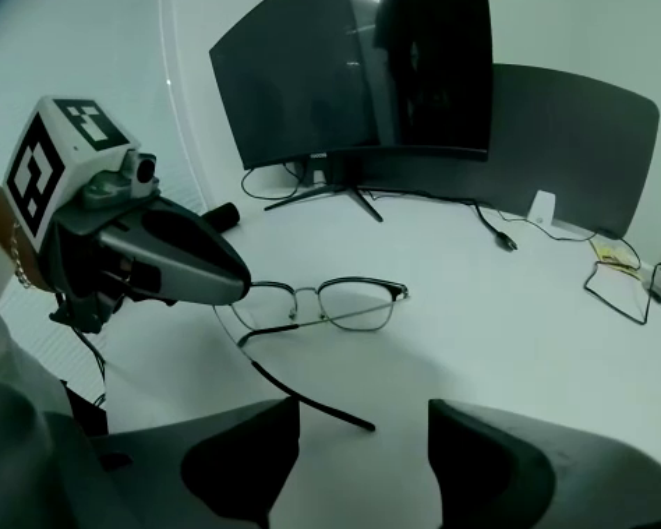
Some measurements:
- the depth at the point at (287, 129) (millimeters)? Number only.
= 420
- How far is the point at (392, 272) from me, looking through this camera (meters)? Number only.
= 0.223
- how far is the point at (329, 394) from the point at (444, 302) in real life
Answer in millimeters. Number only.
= 128
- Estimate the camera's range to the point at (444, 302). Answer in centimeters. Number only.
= 17.3
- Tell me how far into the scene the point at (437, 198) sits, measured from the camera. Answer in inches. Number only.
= 15.8
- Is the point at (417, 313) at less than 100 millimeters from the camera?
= Nope
